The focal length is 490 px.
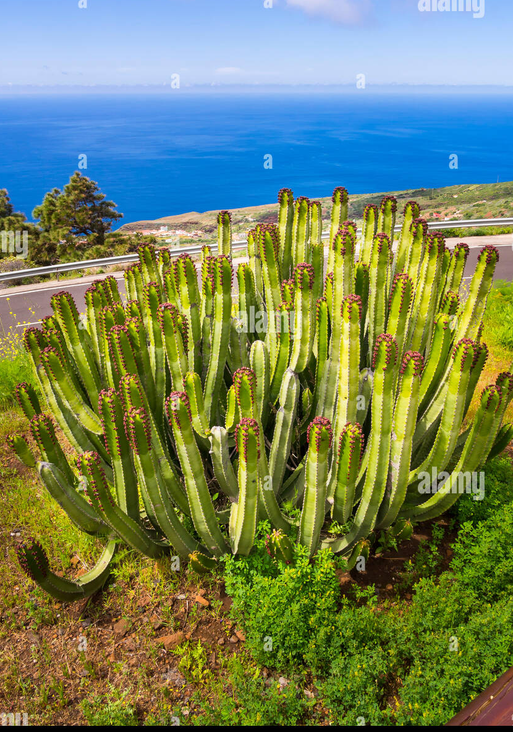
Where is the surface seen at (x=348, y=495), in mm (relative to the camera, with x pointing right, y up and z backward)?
(678, -952, -3640)

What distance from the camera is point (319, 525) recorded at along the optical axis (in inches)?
141

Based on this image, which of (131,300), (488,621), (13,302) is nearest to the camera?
(488,621)

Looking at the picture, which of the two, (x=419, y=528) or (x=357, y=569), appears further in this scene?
(x=419, y=528)

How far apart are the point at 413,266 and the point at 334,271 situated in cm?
112

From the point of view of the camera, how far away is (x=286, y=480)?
450cm

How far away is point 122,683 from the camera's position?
3.54 m

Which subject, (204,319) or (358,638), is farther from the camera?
(204,319)

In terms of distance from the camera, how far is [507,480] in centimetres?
471

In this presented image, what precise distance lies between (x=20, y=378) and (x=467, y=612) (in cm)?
644

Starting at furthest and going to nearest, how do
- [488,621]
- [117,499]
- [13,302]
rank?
[13,302]
[117,499]
[488,621]

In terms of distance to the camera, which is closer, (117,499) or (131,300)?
(117,499)

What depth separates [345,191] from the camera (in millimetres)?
4878

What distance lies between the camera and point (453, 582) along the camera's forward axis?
3.90 meters

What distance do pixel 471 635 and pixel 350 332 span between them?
2.22m

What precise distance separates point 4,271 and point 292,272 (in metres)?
20.0

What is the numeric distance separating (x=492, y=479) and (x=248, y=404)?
8.67 feet

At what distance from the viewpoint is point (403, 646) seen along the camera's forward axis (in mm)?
3388

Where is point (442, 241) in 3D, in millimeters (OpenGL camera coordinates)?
(1645, 1100, -4268)

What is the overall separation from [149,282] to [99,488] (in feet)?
7.52

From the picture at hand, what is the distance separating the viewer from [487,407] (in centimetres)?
357

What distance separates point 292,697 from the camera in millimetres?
3172

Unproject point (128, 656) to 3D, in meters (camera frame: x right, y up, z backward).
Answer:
(-0.94, -2.15, -3.74)
